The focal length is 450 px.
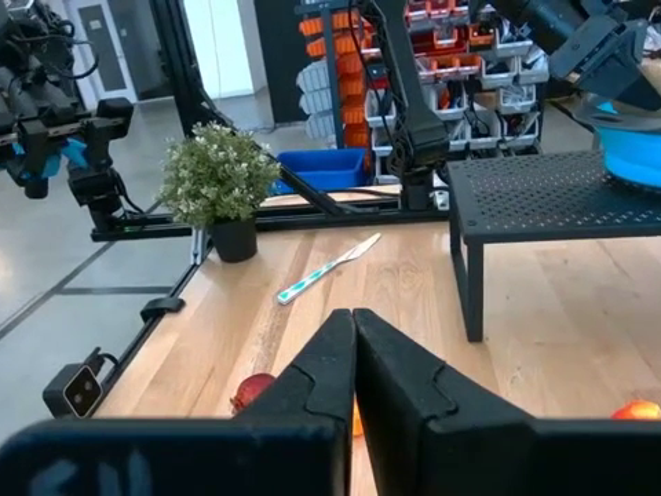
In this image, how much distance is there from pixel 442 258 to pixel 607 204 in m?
0.243

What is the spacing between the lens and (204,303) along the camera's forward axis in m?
0.629

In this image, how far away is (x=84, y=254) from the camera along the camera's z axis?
284.8 cm

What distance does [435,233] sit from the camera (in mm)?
731

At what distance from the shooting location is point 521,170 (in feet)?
1.815

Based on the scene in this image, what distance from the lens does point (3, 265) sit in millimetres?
2847

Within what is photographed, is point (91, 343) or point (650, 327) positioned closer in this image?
point (650, 327)

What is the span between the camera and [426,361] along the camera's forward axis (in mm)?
76

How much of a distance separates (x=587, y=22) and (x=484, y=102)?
203.0 centimetres

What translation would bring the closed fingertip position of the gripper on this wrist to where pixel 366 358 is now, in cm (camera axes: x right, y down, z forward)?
(0.2, 0.2, -2.6)

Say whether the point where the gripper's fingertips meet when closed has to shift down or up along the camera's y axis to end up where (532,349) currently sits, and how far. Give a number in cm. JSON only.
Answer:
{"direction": "down", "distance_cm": 8.7}

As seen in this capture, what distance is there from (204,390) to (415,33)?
2.197 meters

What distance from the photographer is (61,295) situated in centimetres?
240.6

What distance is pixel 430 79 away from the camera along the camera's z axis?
2232 mm

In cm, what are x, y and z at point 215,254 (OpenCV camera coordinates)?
(-20.0, 1.1, 76.1)

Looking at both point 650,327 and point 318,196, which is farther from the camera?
point 318,196

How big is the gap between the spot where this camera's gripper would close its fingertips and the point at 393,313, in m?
0.460

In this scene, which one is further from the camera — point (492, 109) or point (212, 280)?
point (492, 109)

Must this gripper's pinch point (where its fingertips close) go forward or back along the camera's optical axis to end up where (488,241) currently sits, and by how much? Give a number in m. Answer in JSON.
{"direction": "forward", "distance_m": 0.322}

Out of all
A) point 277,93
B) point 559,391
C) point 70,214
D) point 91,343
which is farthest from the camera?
point 277,93

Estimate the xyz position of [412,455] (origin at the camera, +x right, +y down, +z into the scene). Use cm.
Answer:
(1.1, 2.9, 6.2)

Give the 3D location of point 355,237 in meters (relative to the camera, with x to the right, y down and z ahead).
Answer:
(0.041, -0.017, 0.748)

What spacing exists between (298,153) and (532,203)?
7.619 ft

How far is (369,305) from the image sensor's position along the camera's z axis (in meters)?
0.579

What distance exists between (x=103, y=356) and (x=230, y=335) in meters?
0.152

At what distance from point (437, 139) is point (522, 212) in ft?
0.927

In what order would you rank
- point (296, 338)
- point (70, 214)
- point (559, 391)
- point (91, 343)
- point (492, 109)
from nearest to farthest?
point (559, 391) → point (296, 338) → point (91, 343) → point (492, 109) → point (70, 214)
